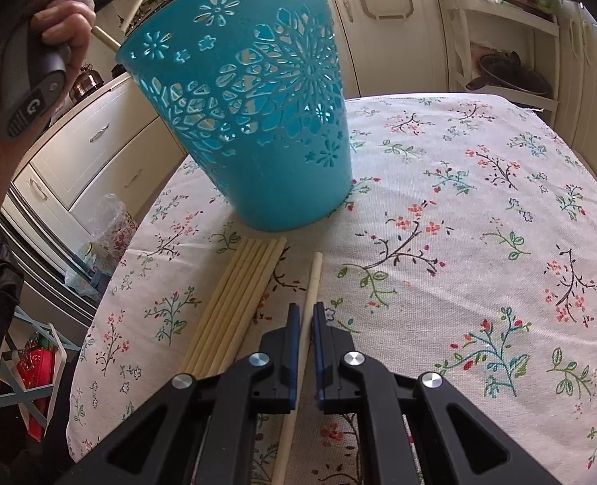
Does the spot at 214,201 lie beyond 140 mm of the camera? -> Yes
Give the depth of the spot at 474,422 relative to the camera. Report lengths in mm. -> 39 mm
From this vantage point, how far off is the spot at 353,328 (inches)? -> 4.6 in
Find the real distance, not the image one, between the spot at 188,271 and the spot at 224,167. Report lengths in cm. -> 9.2 cm
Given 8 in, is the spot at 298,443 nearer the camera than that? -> Yes
